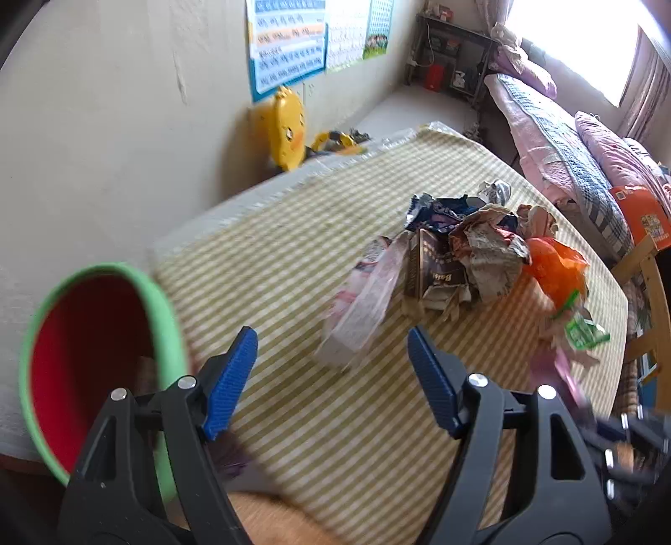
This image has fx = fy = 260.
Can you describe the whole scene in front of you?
A table with a checkered cloth holds a pile of crumpled wrappers and packaging, and a green-rimmed bin with a red inside stands to its left. Calendar sheets hang on the wall behind it. A bed with pink and blue bedding sits by a bright window in the background.
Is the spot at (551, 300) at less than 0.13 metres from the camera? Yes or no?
no
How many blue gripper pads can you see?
Two
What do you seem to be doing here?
Clearing trash off the table
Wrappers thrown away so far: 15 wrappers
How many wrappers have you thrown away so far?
I have thrown away 15 wrappers so far.
